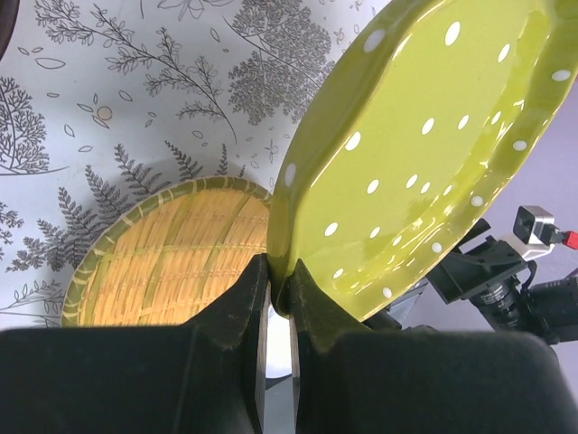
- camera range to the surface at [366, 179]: 14.9 cm
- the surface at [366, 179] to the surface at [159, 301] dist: 19.0 cm
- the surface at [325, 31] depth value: 25.7 cm
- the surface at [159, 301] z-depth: 26.6 cm
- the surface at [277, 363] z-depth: 40.1 cm
